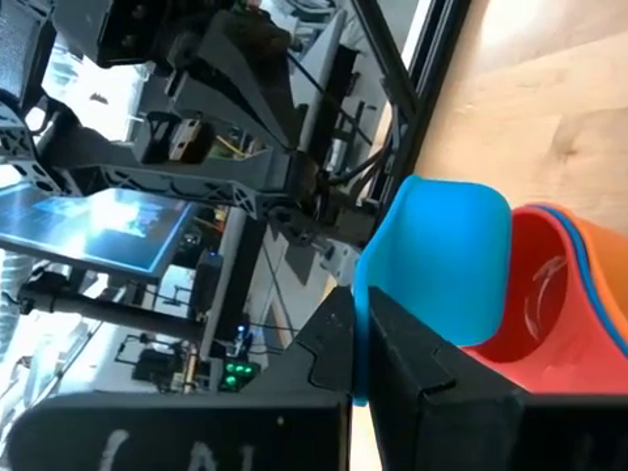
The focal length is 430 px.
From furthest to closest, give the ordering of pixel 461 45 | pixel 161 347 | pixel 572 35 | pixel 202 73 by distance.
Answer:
pixel 161 347, pixel 461 45, pixel 572 35, pixel 202 73

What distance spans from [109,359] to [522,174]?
5945 millimetres

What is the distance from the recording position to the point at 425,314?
0.151m

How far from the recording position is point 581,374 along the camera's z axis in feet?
0.502

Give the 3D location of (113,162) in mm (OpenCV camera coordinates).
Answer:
(-218, -79, 461)

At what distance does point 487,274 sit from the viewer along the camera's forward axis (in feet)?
0.500

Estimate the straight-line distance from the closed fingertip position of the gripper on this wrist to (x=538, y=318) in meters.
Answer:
0.140

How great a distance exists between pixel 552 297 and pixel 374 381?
15.6 centimetres

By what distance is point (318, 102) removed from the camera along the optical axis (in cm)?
86.2

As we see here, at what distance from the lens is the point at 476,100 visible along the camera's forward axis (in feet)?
1.277

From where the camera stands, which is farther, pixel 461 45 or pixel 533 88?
pixel 461 45

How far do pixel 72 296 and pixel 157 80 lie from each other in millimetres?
803

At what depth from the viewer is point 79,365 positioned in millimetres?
5274

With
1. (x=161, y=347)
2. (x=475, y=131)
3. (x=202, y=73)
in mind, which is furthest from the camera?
(x=161, y=347)

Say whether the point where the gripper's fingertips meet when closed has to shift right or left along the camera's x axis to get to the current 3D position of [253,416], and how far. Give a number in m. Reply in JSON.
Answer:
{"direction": "left", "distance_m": 0.016}

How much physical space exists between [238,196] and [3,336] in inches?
199.69

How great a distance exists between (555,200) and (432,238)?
15.5 centimetres

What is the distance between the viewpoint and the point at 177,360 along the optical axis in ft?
17.477

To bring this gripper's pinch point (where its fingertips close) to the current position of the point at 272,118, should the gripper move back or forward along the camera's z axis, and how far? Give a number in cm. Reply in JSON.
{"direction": "forward", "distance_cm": 13.2}

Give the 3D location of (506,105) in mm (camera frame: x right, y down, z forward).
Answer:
(157, -106, 341)

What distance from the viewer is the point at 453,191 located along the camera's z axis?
0.165 m

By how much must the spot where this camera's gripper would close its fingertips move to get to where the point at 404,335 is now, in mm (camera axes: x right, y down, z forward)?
(5, -2, -32)

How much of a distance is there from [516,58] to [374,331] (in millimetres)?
346

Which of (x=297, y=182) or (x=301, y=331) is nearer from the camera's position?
(x=301, y=331)

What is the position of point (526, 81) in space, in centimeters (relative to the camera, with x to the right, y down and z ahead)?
(16.5, -11.9, 32.5)

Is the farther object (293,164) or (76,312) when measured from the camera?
(76,312)

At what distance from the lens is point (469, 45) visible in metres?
0.433
